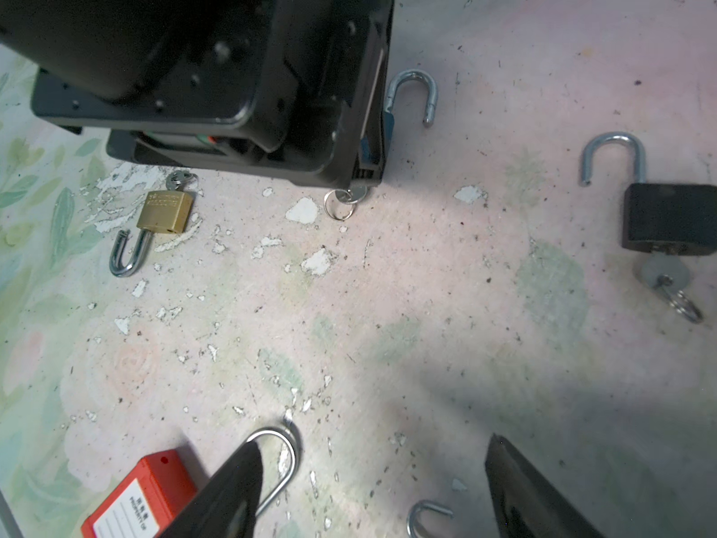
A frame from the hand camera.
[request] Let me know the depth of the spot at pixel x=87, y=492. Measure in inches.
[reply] 7.1
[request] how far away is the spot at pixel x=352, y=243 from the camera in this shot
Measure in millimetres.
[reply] 181
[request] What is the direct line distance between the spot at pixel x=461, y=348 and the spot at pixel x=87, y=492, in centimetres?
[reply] 23.2
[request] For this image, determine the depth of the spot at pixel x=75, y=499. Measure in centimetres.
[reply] 18.2
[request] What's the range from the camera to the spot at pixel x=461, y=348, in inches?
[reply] 5.8
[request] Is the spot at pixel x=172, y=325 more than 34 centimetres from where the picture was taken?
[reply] No.
